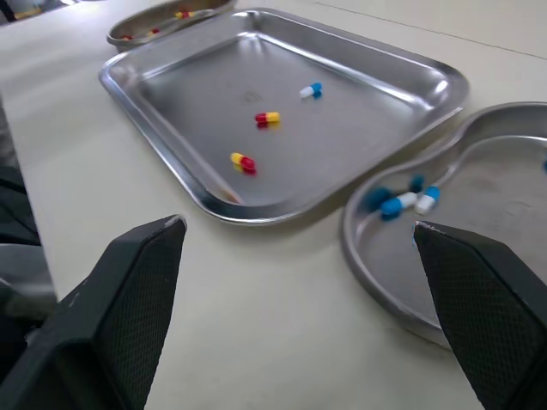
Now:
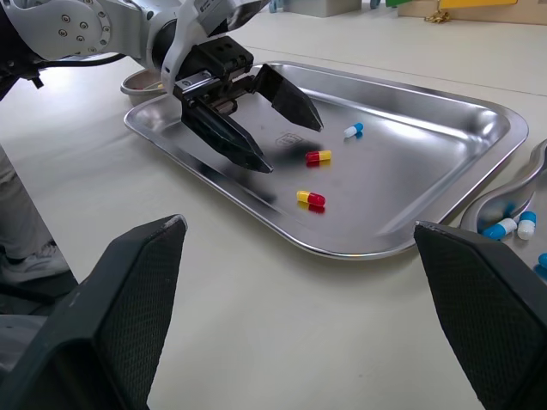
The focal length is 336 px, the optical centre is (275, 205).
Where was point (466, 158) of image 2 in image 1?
[408, 124]
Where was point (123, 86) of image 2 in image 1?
[109, 35]
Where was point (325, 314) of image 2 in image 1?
[225, 268]
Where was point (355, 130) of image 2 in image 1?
[311, 90]
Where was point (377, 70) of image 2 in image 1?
[362, 18]
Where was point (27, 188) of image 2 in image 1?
[14, 141]
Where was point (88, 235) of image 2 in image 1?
[56, 188]
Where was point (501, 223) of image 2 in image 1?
[399, 197]
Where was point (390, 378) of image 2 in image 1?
[257, 324]
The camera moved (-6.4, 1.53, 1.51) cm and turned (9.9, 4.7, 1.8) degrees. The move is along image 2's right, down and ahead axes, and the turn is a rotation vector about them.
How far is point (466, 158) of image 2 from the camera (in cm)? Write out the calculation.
Match in image 1: (408, 124)
Lens distortion: small
With the camera's turn undone = (408, 124) rotated by (-9.9, -4.7, -1.8) degrees = (372, 181)
Disparity in x = 372 − 466 = -94 px
Pixels from centre = 372 − 275 = 97 px
Depth = (focal length × move right − pixels from centre × move ahead) ÷ disparity = (336 × (-6.4) − 97 × 1.51) ÷ (-94) = (-2150.4 − 146.47) ÷ (-94) = -2296.87 ÷ (-94) = 24.4 cm
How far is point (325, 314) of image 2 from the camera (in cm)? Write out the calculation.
Match in image 1: (225, 268)
Lens distortion: small
With the camera's turn undone = (225, 268) rotated by (-9.9, -4.7, -1.8) degrees = (196, 334)
Disparity in x = 196 − 325 = -129 px
Pixels from centre = 196 − 275 = -79 px
Depth = (focal length × move right − pixels from centre × move ahead) ÷ disparity = (336 × (-6.4) − (-79) × 1.51) ÷ (-129) = (-2150.4 − (-119.29)) ÷ (-129) = -2031.11 ÷ (-129) = 15.7 cm
